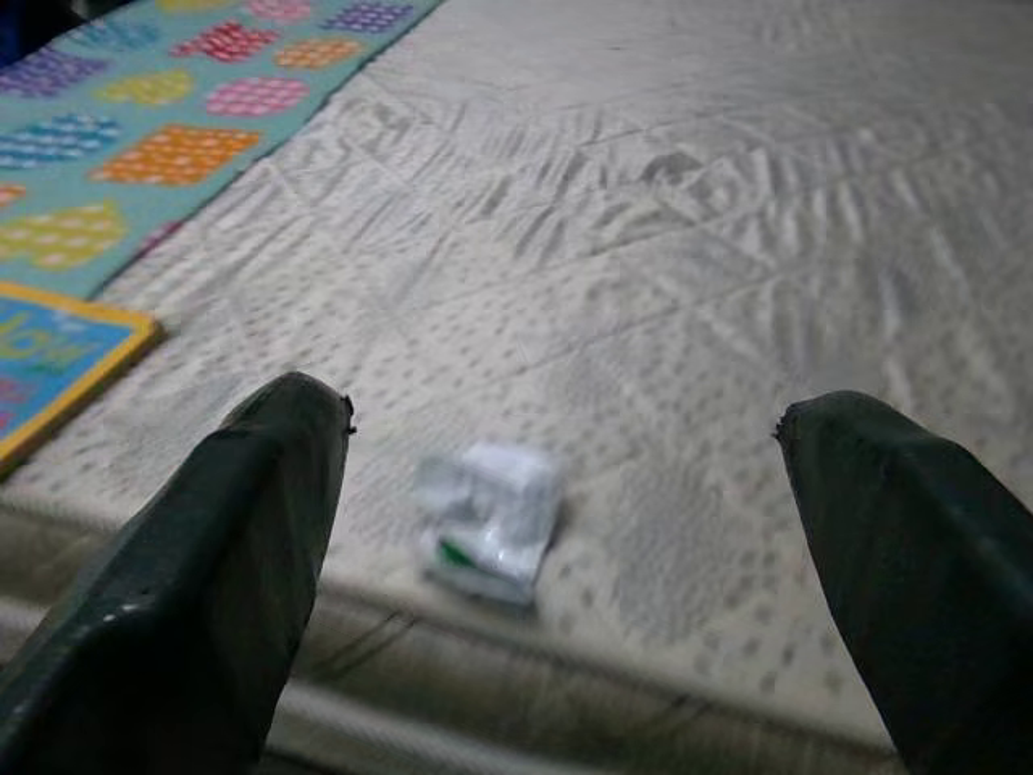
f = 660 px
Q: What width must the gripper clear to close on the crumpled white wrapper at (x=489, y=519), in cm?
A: 7.5 centimeters
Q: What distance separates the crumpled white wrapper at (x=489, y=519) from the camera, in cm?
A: 32.0 centimeters
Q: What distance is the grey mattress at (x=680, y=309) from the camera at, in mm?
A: 481 millimeters
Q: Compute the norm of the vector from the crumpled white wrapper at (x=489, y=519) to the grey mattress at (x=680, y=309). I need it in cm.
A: 24.2 centimeters
